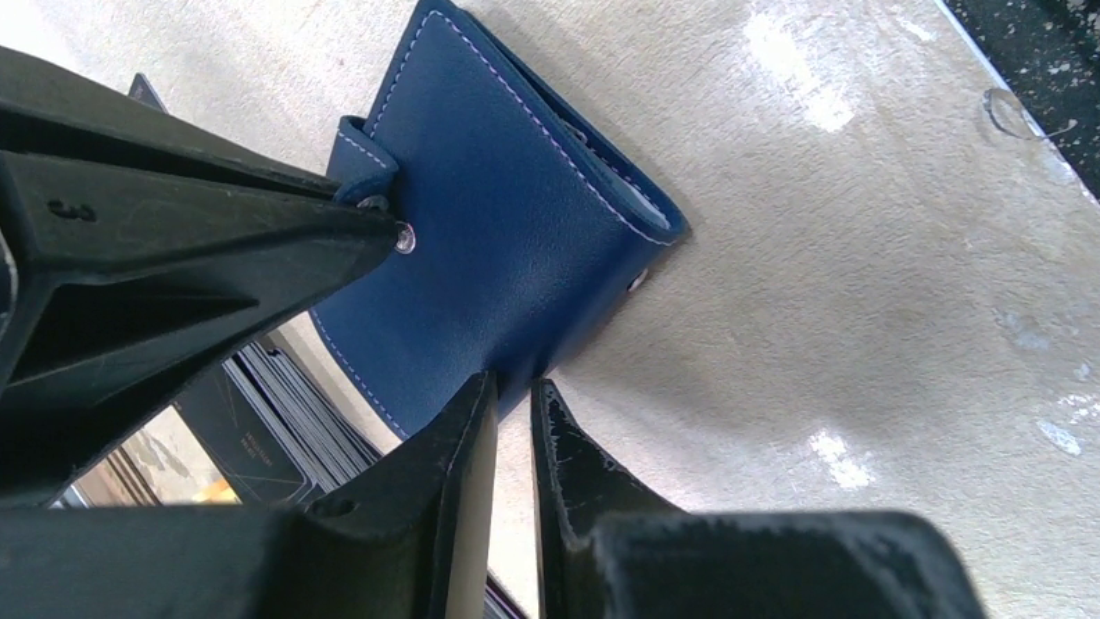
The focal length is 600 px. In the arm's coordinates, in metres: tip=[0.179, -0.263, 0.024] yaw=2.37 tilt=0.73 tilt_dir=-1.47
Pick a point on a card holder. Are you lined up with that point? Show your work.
Card holder: at (541, 222)
Where the gripper would land, going straight down: (546, 363)
Error right in the picture ~ 0.008 m
Error up in the picture ~ 0.044 m
Picture right, in the arm's axes = (cos(yaw), sin(yaw)) = (cos(2.37), sin(2.37)) = (-0.717, 0.697)
Picture up, in the arm's axes = (-sin(yaw), cos(yaw)) = (-0.697, -0.717)
Move = error right * picture right + error up * picture up = 0.008 * (-0.717, 0.697) + 0.044 * (-0.697, -0.717) = (-0.036, -0.026) m
Target = tip + move = (0.179, -0.263) + (-0.036, -0.026) = (0.143, -0.289) m
Length of the move = sqrt((-0.036)**2 + (-0.026)**2) = 0.044 m
Lined up (within 0.02 m)? 0.044 >= 0.02, so no
